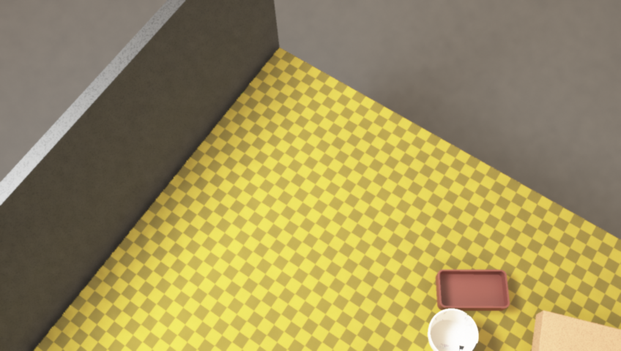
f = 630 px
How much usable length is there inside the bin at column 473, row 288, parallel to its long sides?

9.7 cm

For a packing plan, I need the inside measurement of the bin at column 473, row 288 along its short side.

5.2 cm

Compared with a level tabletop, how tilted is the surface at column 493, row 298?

0 deg

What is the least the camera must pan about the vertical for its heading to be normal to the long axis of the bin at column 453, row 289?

1 deg

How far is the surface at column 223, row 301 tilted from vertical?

90 deg

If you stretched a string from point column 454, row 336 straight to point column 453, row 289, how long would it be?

6.9 cm

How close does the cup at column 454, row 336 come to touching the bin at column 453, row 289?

1.0 cm

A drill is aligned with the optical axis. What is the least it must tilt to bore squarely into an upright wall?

67 deg

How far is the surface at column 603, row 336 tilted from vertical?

90 deg

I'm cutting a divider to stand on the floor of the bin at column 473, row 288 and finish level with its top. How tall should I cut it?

2.0 cm

